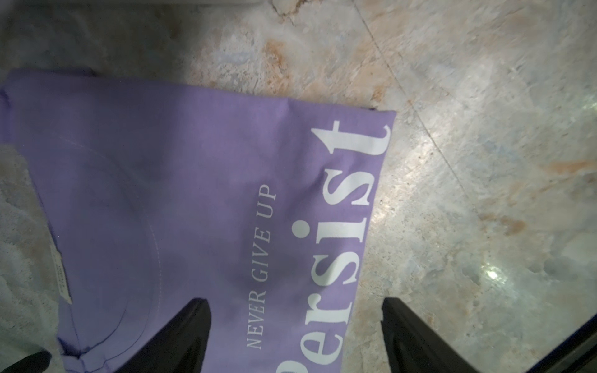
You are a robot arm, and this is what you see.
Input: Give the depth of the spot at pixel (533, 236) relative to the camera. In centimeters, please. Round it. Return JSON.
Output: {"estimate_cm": 14}
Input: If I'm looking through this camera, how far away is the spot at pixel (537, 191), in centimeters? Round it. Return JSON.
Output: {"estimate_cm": 13}
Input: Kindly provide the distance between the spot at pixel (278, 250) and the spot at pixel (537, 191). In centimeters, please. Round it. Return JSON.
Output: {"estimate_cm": 16}
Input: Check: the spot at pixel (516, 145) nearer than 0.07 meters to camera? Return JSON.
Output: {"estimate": false}
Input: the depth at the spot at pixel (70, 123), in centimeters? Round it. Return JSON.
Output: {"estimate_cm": 12}
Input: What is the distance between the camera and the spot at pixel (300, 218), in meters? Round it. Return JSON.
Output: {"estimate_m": 0.12}
